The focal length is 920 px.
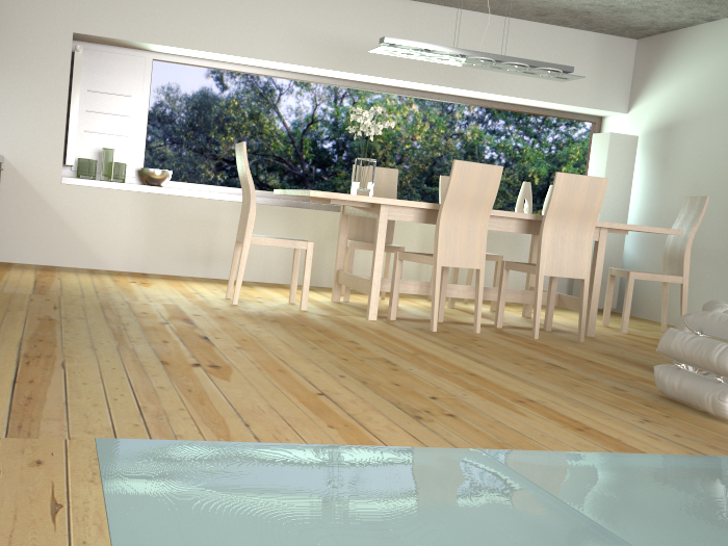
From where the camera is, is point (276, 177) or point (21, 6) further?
point (276, 177)

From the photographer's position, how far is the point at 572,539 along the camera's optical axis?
2.02 metres

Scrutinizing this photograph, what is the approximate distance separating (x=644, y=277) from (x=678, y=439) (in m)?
3.54

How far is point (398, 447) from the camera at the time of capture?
2642mm

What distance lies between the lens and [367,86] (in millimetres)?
8111

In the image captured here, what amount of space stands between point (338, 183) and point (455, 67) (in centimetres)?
140

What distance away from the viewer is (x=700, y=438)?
3261 mm

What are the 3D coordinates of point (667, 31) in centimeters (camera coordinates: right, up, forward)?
(258, 206, 804)

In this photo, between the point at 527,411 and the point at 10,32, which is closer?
the point at 527,411

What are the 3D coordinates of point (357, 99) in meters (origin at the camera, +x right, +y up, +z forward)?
(-0.06, 1.52, 8.12)

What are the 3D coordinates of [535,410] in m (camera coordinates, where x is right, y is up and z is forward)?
(0.63, -0.51, 3.43)

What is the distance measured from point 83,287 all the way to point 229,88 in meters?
2.64

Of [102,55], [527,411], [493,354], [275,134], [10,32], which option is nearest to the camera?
[527,411]

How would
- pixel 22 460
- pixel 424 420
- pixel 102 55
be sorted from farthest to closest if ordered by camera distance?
pixel 102 55 → pixel 424 420 → pixel 22 460

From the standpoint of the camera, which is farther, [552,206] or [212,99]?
[212,99]

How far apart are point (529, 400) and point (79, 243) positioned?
179 inches

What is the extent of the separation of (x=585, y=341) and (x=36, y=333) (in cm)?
339

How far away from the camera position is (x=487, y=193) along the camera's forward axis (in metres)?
5.57

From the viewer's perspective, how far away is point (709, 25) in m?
7.55

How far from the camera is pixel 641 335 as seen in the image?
6.58 m

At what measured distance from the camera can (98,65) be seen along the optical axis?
289 inches

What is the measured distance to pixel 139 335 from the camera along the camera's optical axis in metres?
4.14

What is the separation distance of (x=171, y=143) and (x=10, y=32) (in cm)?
152
